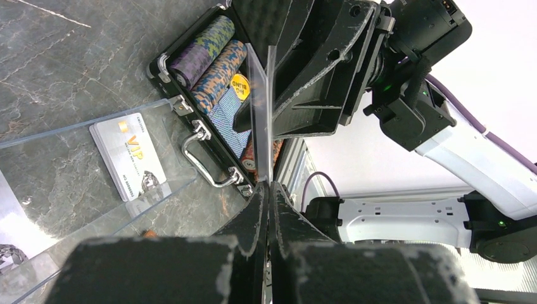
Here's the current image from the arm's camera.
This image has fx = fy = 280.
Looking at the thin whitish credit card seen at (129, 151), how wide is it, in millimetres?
51 millimetres

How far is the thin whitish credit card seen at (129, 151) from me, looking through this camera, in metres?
0.293 metres

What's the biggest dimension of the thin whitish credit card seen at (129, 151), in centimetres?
8.5 centimetres

